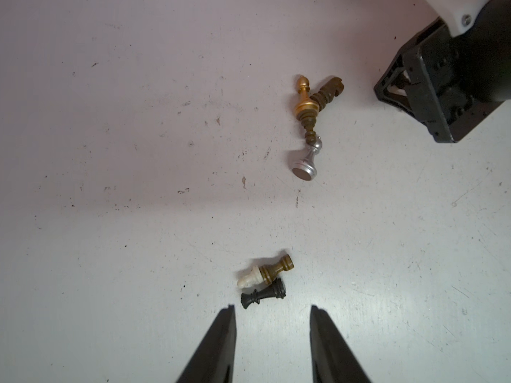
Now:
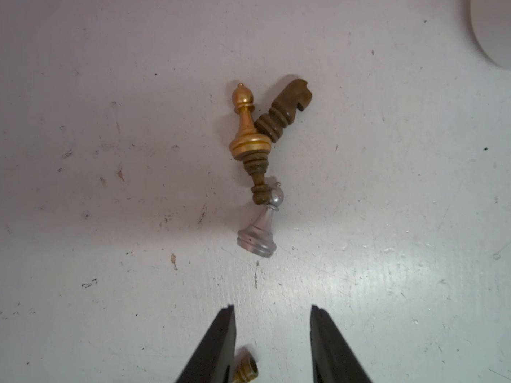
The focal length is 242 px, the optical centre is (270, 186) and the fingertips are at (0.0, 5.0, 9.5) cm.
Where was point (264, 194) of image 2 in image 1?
[312, 137]
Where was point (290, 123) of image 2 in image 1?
[330, 101]
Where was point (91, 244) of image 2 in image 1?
[190, 164]
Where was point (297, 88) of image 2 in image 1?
[336, 81]
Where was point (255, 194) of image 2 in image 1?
[306, 137]
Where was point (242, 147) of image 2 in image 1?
[301, 107]
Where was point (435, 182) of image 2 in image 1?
[415, 151]
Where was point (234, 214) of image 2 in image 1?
[288, 155]
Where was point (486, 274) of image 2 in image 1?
[448, 215]
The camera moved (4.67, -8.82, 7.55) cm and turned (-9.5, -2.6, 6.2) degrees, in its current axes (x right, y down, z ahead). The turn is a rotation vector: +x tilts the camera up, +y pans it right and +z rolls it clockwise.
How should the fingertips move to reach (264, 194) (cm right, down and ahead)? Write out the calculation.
Match in image 1: (312, 137)
Lens distortion: small
With the camera's turn undone = (312, 137) rotated by (9.5, 2.6, -6.2) degrees = (318, 88)
Parallax in y = 88 - 194 = -106 px
Pixels from centre = 88 - 186 = -98 px
Depth = (focal length * move down - pixels from centre * move ahead) / parallax = (242 * (-8.82) - (-98) * 7.55) / (-106) = (-2134.44 - (-739.9)) / (-106) = -1394.54 / (-106) = 13.2 cm
Right of the camera = (x - centre x) * depth / focal length = (264 - 270) * 13.2 / 242 = -0.3 cm
Down from the camera = (y - centre y) * depth / focal length = (194 - 186) * 13.2 / 242 = 0.4 cm
From the fingertips = (right, down, depth) - fingertips = (-0.3, 0.4, 13.2) - (0.0, 5.0, 9.5) = (-0.3, -4.6, 3.7) cm
Would closing now pinch that exact spot? no
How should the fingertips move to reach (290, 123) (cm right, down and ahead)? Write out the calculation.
Match in image 1: (330, 101)
Lens distortion: small
With the camera's turn undone = (330, 101) rotated by (9.5, 2.6, -6.2) degrees = (334, 44)
Parallax in y = 44 - 123 = -79 px
Pixels from centre = 44 - 186 = -142 px
Depth = (focal length * move down - pixels from centre * move ahead) / parallax = (242 * (-8.82) - (-142) * 7.55) / (-79) = (-2134.44 - (-1072.1)) / (-79) = -1062.34 / (-79) = 13.4 cm
Right of the camera ≈ 1.1 cm
Down from the camera ≈ -3.3 cm
From the fingertips = (right, down, depth) - fingertips = (1.1, -3.3, 13.4) - (0.0, 5.0, 9.5) = (1.1, -8.3, 3.9) cm
Would closing now pinch that exact spot? no
